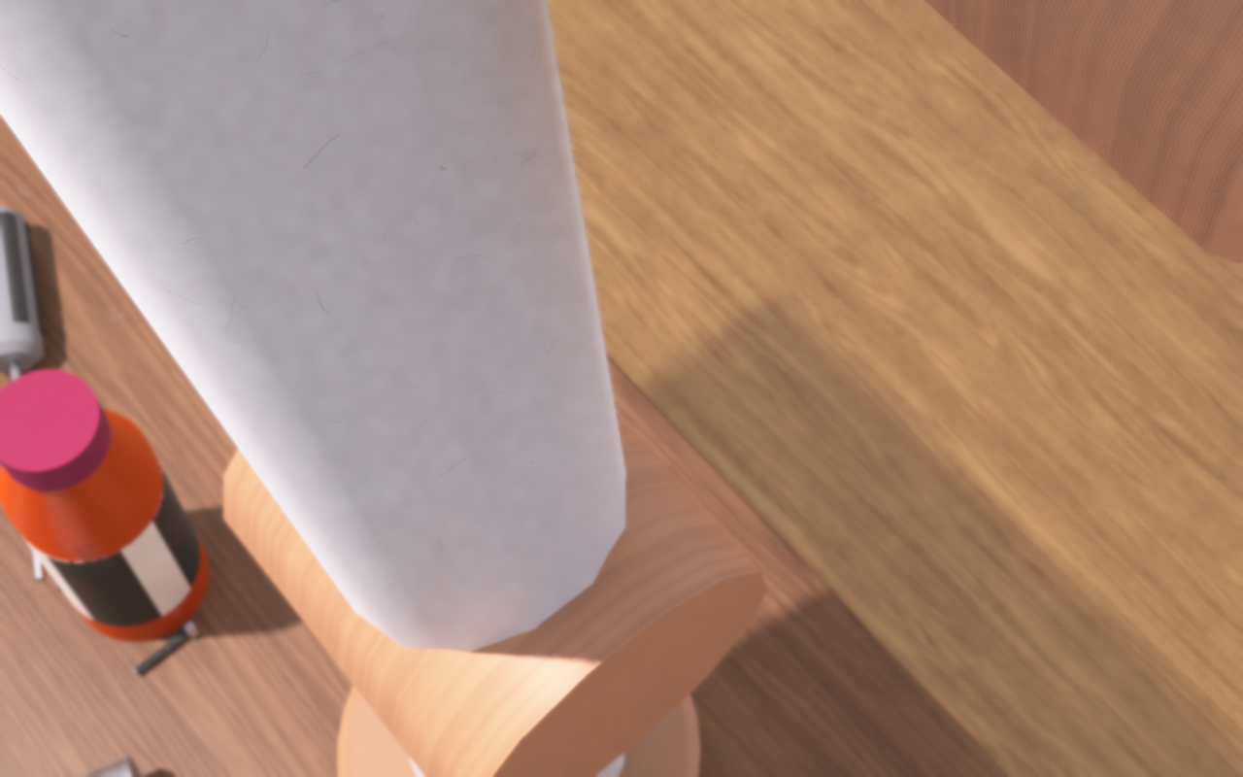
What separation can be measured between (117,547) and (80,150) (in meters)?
0.34

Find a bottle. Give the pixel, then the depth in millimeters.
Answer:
[97, 508], 486 millimeters

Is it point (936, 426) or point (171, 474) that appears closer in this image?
point (171, 474)

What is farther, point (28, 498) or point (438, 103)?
point (28, 498)

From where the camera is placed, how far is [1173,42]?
0.512 ft

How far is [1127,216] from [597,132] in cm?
51.9

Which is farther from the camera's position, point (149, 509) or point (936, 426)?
point (936, 426)

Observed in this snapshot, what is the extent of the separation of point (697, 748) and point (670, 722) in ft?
0.04

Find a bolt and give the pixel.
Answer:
(186, 631)

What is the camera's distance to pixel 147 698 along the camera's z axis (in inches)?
21.88

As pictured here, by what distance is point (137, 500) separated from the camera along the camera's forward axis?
495 millimetres

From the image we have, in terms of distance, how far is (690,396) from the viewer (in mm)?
1611

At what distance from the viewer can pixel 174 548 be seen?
531mm

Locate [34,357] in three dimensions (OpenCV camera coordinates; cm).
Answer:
(-19.8, -1.0, 59.8)

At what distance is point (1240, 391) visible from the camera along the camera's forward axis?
1.62 m

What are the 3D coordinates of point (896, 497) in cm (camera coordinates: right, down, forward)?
(24.4, 9.7, 156.9)

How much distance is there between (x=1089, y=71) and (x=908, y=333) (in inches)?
58.83

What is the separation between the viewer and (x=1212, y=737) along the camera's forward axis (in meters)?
1.48

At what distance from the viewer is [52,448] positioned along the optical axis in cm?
46.6
